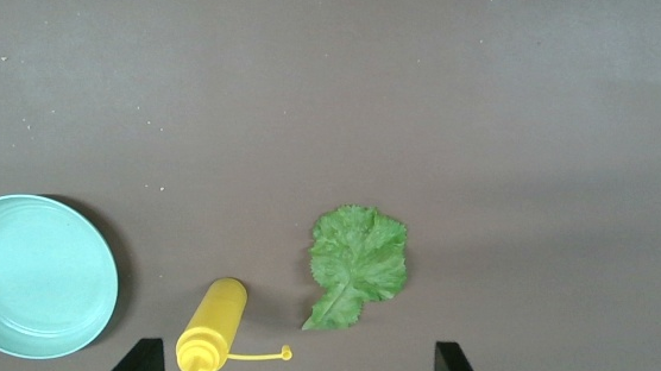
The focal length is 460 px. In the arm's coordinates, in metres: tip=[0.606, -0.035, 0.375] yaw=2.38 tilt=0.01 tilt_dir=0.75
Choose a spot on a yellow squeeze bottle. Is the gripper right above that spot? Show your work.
Yellow squeeze bottle: at (212, 327)
Where the gripper would land: (322, 193)
Offset right in the image ≈ -0.103 m
Offset up in the image ≈ -0.105 m
Image right, in the arm's axes = (cos(yaw), sin(yaw)) = (cos(2.38), sin(2.38)) = (-0.724, 0.690)
Image up, in the arm's axes = (-sin(yaw), cos(yaw)) = (-0.690, -0.724)
Move = offset right · image right + offset up · image up = -0.103 · (-0.724, 0.690) + (-0.105) · (-0.690, -0.724) = (0.147, 0.005) m
Goal = tip + move = (0.606, -0.035) + (0.147, 0.005) = (0.753, -0.030) m
Distance to move = √(0.147² + 0.005²) = 0.147 m
Lined up (within 0.02 m)? 0.147 ≥ 0.02, so no
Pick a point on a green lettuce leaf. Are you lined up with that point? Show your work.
Green lettuce leaf: at (358, 264)
Where the gripper would land: (322, 193)
Offset right in the image ≈ 0.040 m
Offset up in the image ≈ -0.083 m
Image right, in the arm's axes = (cos(yaw), sin(yaw)) = (cos(2.38), sin(2.38)) = (-0.724, 0.690)
Image up, in the arm's axes = (-sin(yaw), cos(yaw)) = (-0.690, -0.724)
Move = offset right · image right + offset up · image up = 0.040 · (-0.724, 0.690) + (-0.083) · (-0.690, -0.724) = (0.028, 0.088) m
Goal = tip + move = (0.606, -0.035) + (0.028, 0.088) = (0.634, 0.053) m
Distance to move = √(0.028² + 0.088²) = 0.092 m
Lined up (within 0.02 m)? 0.092 ≥ 0.02, so no
